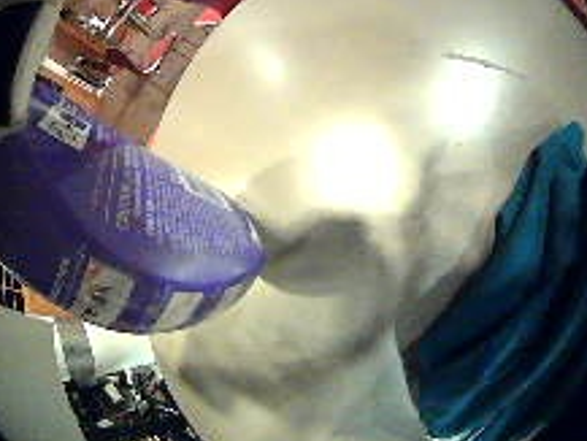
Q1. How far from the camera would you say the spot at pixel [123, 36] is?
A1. 2047 mm

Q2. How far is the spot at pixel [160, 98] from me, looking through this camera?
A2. 1613 mm

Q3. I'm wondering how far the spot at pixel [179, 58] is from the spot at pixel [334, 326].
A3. 2717 mm

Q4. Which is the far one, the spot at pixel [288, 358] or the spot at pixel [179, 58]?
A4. the spot at pixel [179, 58]

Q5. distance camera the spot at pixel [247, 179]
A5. 166 mm

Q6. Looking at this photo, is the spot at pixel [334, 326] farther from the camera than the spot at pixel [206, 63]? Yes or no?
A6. no

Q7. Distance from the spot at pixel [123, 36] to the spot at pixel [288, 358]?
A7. 5299 mm

